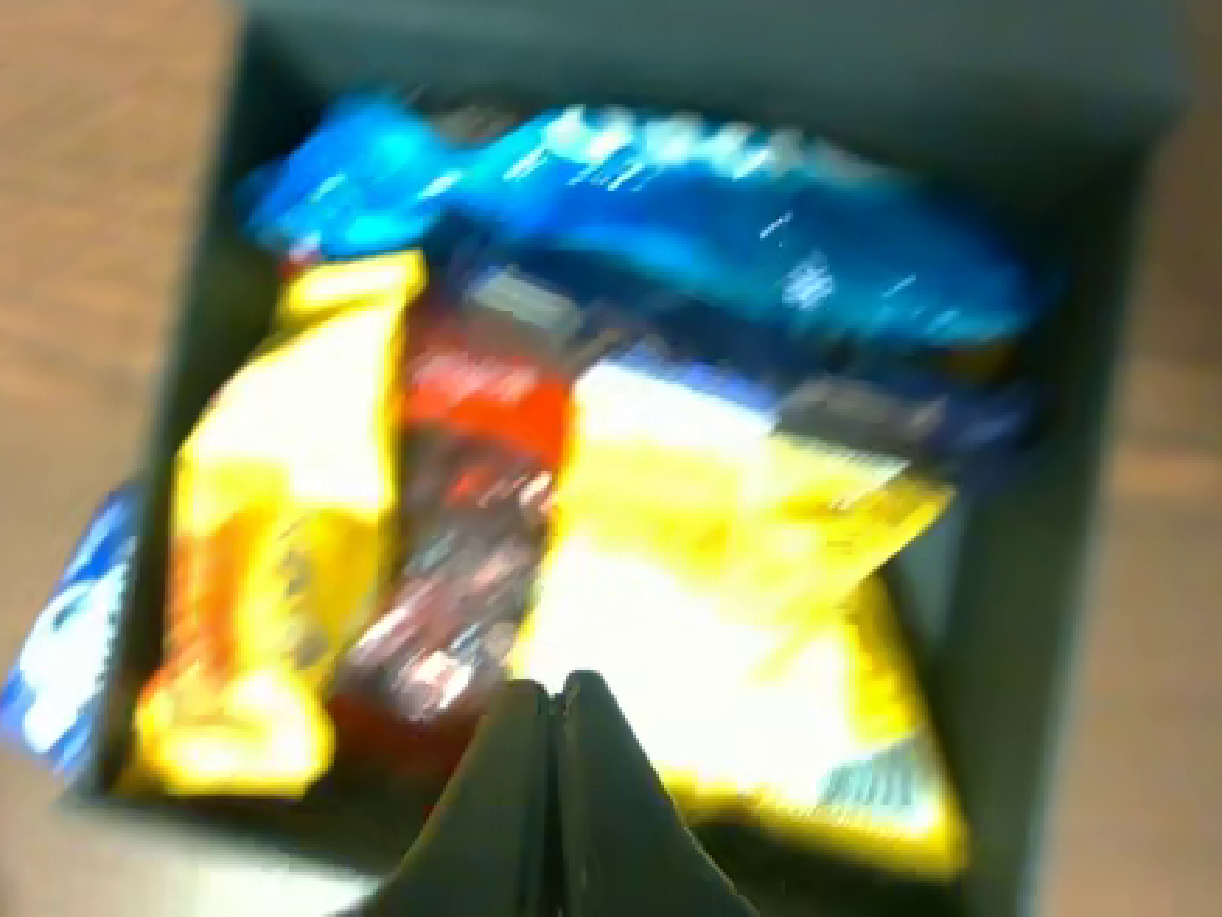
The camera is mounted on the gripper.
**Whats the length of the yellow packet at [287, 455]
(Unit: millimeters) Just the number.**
118

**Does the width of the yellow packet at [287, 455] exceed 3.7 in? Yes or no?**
no

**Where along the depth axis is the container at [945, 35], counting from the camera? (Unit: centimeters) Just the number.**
18.0

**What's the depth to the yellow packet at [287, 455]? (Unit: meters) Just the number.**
0.196

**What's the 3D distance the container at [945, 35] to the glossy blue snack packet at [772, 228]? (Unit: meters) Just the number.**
0.051

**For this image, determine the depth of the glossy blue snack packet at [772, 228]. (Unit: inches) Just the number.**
8.0

